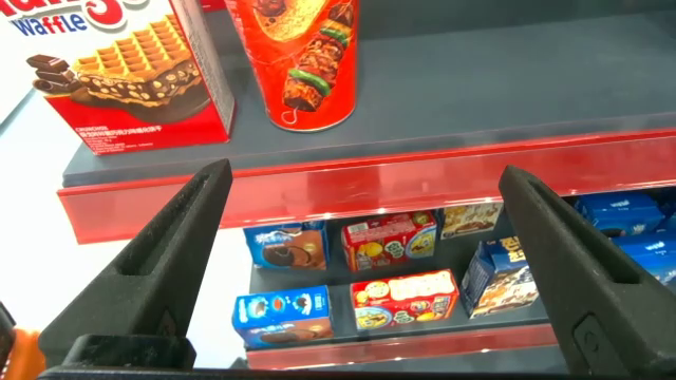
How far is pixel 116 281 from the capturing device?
7.6cm

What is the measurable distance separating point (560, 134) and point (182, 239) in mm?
227

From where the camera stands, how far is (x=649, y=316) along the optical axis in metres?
0.069

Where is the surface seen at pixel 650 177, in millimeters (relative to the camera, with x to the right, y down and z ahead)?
(204, -11, 222)

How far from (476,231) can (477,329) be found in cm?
17.6

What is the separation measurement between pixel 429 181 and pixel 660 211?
51.2 cm

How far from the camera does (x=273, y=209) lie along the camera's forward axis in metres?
0.228

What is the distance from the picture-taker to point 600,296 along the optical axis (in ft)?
0.249

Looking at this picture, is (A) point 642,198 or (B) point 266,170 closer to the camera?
(B) point 266,170

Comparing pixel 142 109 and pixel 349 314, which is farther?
pixel 349 314

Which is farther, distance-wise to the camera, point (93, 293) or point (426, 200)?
point (426, 200)

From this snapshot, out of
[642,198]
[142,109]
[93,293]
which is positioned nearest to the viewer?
[93,293]

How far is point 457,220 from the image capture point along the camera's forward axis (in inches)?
23.24

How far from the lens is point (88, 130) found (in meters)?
0.217

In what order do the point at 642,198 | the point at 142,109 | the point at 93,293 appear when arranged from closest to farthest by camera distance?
the point at 93,293 < the point at 142,109 < the point at 642,198

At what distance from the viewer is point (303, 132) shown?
231 mm

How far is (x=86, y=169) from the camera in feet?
0.737

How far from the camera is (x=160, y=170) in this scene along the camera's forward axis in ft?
0.735

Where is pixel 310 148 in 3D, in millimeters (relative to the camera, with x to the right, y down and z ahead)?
(-17, -29, 219)

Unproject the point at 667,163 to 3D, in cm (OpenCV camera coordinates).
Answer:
(20.9, -2.0, 21.7)

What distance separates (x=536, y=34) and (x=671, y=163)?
5.66 inches

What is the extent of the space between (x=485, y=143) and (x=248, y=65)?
19.6 centimetres

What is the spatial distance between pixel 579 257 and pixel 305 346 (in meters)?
0.500
